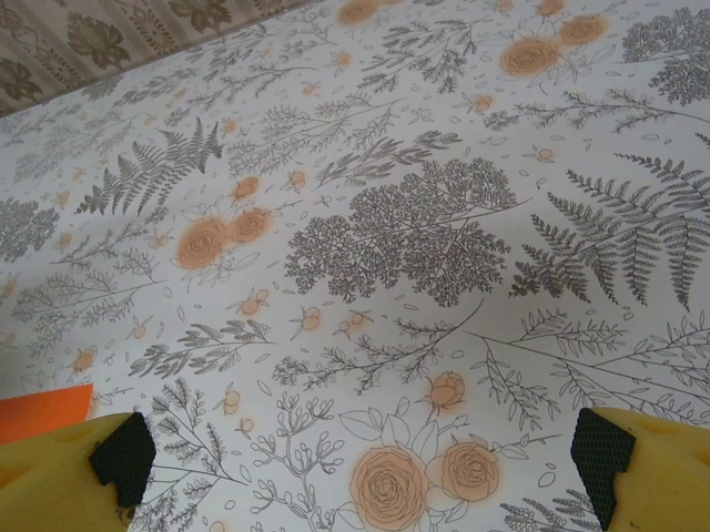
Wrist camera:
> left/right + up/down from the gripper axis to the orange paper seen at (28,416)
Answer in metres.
Left by 0.237 m, then down by 0.156 m.
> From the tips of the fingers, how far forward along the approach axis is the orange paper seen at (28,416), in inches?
Roughly 6.5 in.
